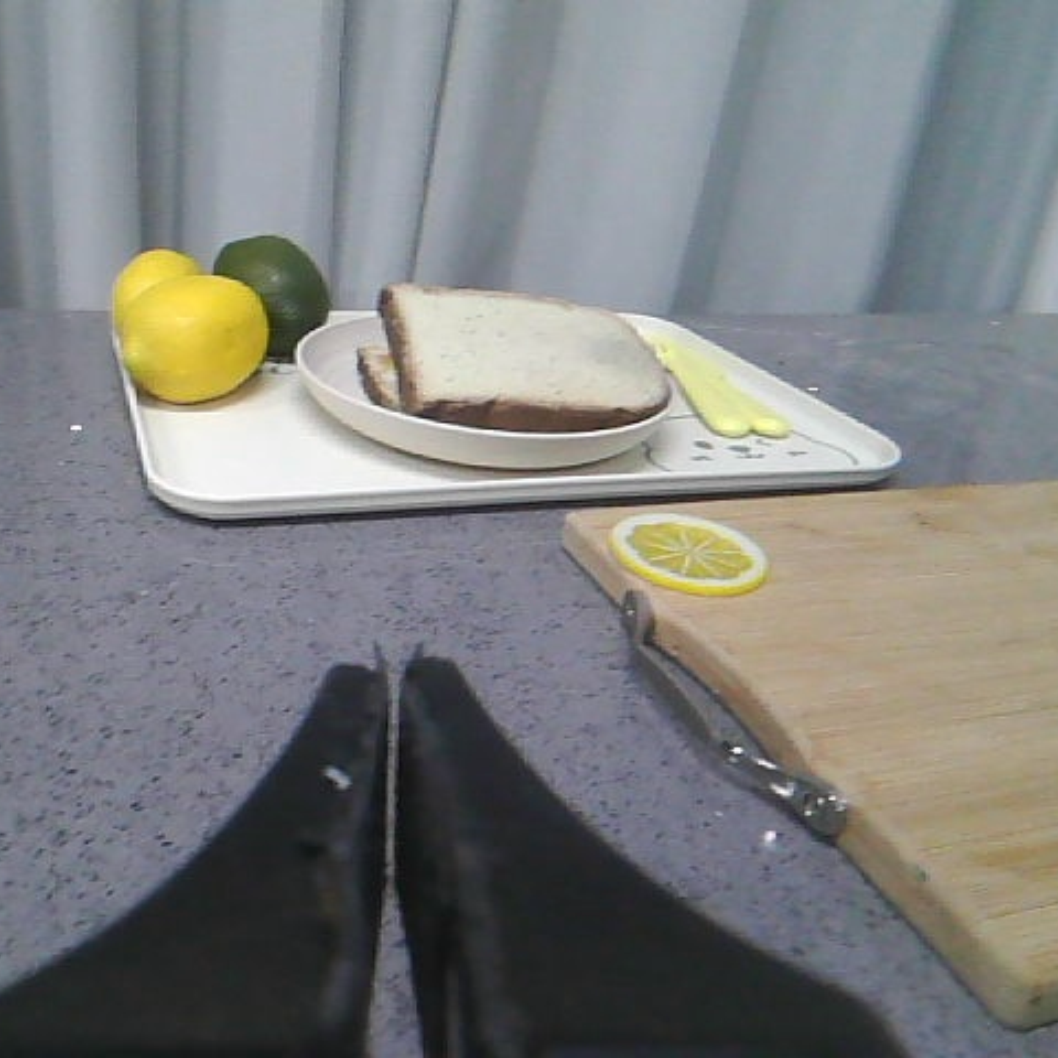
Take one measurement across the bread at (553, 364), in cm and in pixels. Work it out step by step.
True size ≈ 13.8 cm
Endpoints: (390, 350), (665, 375)
Size in pixels = √((665 − 390)² + (375 − 350)²) = 276 px
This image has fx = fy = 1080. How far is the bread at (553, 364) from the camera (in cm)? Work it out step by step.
Depth = focal length × true size / size in pixels = 1080 × 13.8 / 276 = 54.0 cm
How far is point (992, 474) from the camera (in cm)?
56.8
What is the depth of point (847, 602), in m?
0.391
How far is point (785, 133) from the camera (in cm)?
83.7
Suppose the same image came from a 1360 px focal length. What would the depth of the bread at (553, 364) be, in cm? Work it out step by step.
Depth = focal length × true size / size in pixels = 1360 × 13.8 / 276 = 68.0 cm
